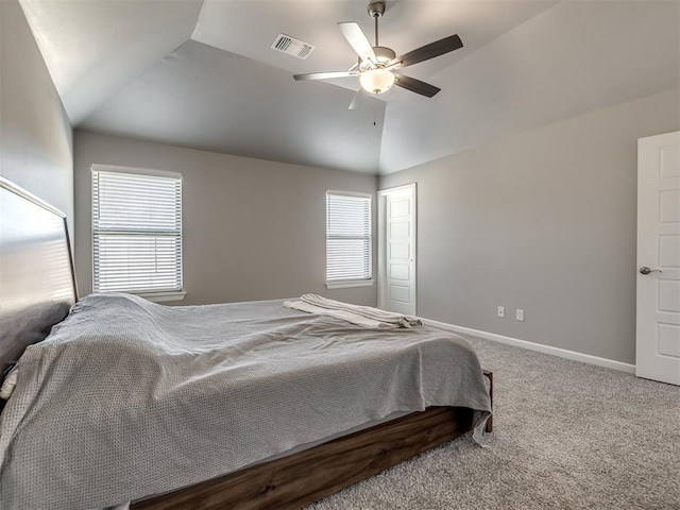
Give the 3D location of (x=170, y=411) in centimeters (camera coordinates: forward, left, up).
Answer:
(113, 57, -53)

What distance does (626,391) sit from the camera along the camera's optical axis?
263 cm

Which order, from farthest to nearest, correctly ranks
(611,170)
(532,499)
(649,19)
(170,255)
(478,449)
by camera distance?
(170,255) → (611,170) → (649,19) → (478,449) → (532,499)

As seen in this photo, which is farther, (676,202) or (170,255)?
(170,255)

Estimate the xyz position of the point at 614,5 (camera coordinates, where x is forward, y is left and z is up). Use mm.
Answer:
(2412, -1976, 1792)

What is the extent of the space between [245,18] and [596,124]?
3.31 metres

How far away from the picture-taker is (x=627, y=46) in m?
2.62

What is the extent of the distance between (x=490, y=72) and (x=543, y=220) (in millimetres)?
1632

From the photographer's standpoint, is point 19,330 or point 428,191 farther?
point 428,191

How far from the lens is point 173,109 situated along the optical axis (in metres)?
3.54

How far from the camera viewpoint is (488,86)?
3.44 m

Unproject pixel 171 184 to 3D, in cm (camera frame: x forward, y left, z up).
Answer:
(405, 203, 85)

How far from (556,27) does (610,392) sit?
9.58 feet

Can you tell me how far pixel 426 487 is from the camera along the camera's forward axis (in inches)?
61.6

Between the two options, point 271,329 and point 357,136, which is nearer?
point 271,329

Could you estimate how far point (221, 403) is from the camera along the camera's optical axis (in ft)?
3.99

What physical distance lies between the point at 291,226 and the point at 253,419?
3.78m

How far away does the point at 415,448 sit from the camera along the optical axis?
1.76 meters

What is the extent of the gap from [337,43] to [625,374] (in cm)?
391

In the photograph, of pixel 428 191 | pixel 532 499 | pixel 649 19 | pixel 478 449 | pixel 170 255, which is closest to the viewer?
pixel 532 499

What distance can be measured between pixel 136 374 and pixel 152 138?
351 centimetres

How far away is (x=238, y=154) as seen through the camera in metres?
4.43

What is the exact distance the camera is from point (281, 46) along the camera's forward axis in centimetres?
301
